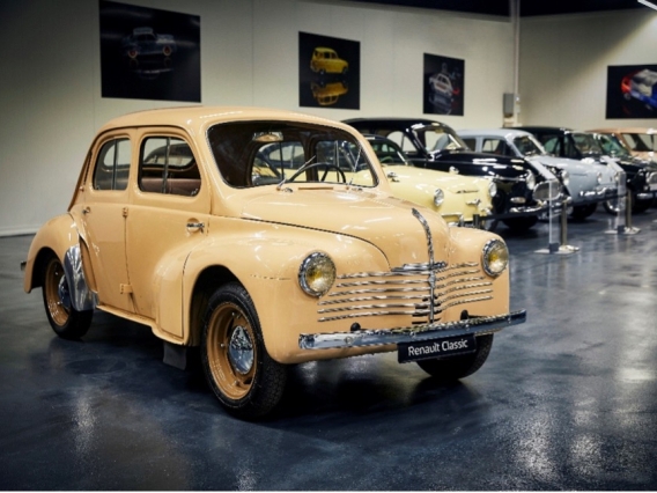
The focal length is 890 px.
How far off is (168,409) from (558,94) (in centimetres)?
2498

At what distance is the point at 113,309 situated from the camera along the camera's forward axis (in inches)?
245

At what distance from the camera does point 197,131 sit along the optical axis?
557 centimetres

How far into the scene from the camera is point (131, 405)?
5.06 metres

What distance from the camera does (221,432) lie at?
15.1ft

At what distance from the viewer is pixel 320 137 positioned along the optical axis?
611 centimetres

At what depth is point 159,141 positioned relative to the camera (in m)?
6.09

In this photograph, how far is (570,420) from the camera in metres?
4.78

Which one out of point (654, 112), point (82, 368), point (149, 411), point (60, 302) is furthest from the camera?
point (654, 112)

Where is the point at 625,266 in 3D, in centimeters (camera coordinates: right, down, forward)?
(358, 24, 1068)

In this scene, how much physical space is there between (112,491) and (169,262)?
1.85m

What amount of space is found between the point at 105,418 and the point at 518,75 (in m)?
25.4

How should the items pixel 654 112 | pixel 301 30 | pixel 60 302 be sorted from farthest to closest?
pixel 654 112, pixel 301 30, pixel 60 302

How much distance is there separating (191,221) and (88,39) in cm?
1023

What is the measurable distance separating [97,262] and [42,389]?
3.80 feet

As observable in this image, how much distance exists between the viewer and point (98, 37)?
1476 cm

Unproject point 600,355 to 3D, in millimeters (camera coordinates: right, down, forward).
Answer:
(1928, 774, 6271)

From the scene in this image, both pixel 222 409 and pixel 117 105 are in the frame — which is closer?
pixel 222 409

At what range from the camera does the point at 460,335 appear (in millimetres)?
4911

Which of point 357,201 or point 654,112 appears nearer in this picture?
point 357,201

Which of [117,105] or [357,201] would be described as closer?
[357,201]

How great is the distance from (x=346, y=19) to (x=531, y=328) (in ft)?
46.1

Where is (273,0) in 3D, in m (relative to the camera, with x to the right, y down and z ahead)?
(-1.11, -4.95, 17.96)
